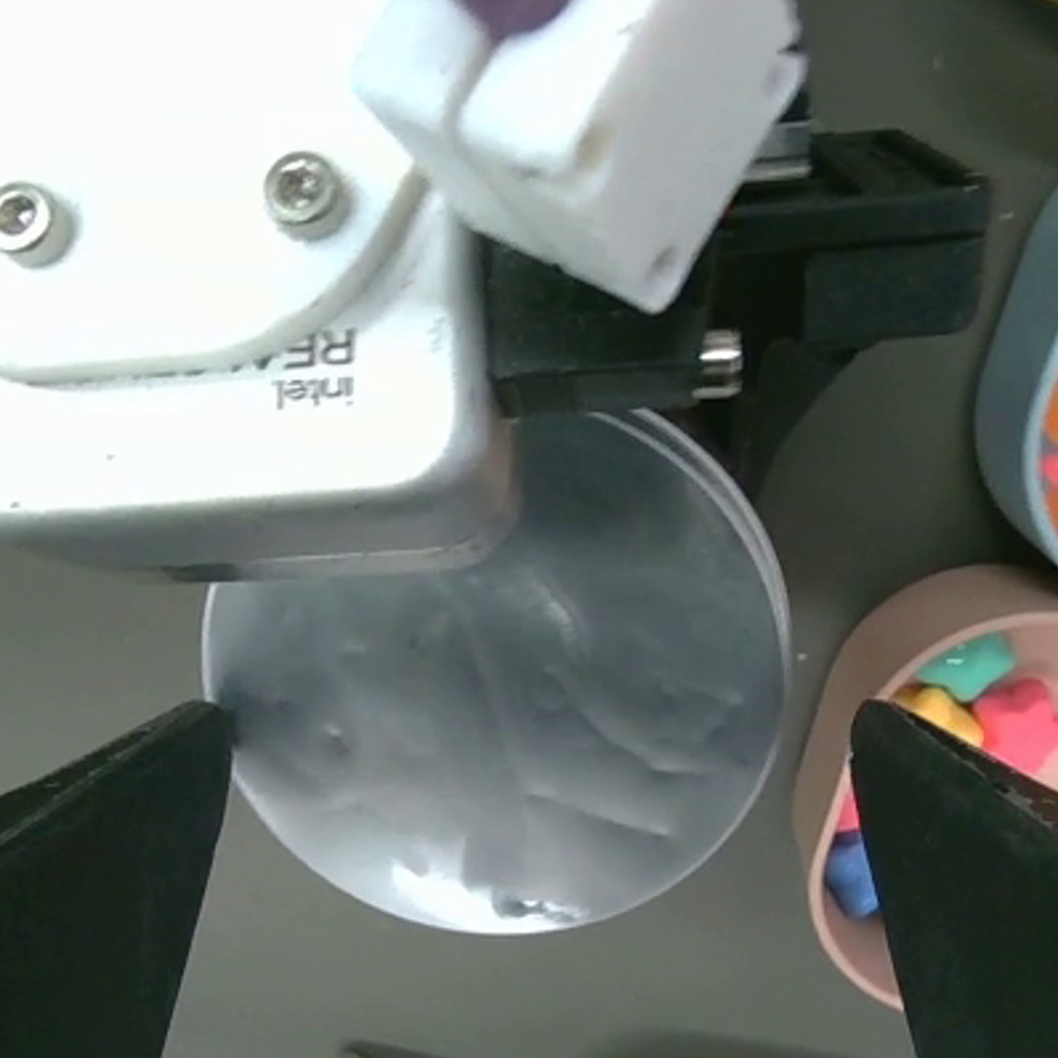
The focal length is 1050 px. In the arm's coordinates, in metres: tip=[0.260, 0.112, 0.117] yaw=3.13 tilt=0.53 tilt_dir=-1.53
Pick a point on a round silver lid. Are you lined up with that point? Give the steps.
Round silver lid: at (506, 742)
Spot straight below the gripper: (537, 728)
Offset right in the picture ≈ -0.005 m
Offset up in the picture ≈ -0.002 m
Picture right, in the arm's axes = (cos(yaw), sin(yaw)) = (cos(3.13), sin(3.13)) = (-1.000, 0.012)
Picture up, in the arm's axes = (-sin(yaw), cos(yaw)) = (-0.012, -1.000)
Move = offset right × picture right + offset up × picture up = -0.005 × (-1.000, 0.012) + (-0.002) × (-0.012, -1.000) = (0.005, 0.002) m
Target = tip + move = (0.260, 0.112) + (0.005, 0.002) = (0.265, 0.114) m
Distance to move = √(0.005² + 0.002²) = 0.005 m
Lined up (within 0.02 m)? 0.005 < 0.02, so yes
